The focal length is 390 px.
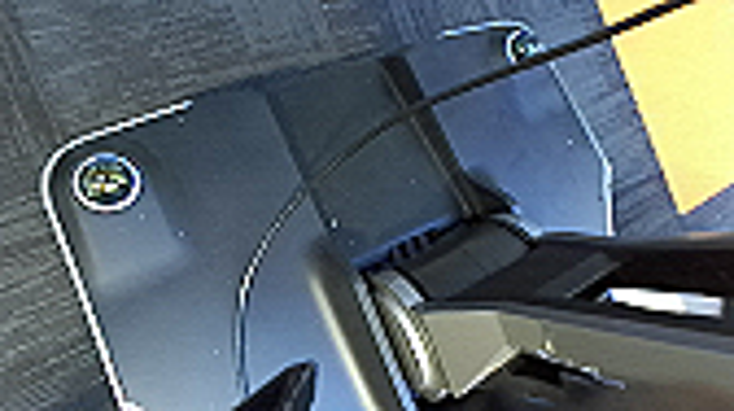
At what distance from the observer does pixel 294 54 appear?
724 mm

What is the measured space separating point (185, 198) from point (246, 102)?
0.124m

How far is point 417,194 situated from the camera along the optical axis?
491 millimetres

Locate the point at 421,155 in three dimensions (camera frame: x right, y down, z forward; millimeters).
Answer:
(77, -79, 509)

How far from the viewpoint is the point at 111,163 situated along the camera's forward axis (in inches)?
14.07

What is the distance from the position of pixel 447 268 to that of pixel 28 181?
23.61 inches

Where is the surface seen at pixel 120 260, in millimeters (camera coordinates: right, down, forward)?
(-219, 40, 353)

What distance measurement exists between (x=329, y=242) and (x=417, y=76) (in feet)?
0.814

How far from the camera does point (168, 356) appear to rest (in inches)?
13.75

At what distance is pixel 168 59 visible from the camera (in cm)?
64.2

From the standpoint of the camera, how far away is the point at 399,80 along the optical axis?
521 mm

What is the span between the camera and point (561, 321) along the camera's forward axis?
21.7 cm

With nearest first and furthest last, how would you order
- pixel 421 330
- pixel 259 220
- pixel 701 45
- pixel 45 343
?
pixel 421 330 < pixel 259 220 < pixel 45 343 < pixel 701 45

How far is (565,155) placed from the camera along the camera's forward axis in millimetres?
545

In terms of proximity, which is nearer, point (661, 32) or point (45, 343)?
point (45, 343)

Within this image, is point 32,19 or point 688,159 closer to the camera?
point 32,19

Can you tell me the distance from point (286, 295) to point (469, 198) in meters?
0.255

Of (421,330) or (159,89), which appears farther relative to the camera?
(159,89)

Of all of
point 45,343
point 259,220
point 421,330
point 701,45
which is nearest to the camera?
point 421,330

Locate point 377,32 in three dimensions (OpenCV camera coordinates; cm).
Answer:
(3.2, -37.3, 79.4)

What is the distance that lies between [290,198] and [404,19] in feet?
1.927

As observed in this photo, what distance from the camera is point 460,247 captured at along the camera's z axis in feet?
1.260

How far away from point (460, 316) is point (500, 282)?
1.90 inches
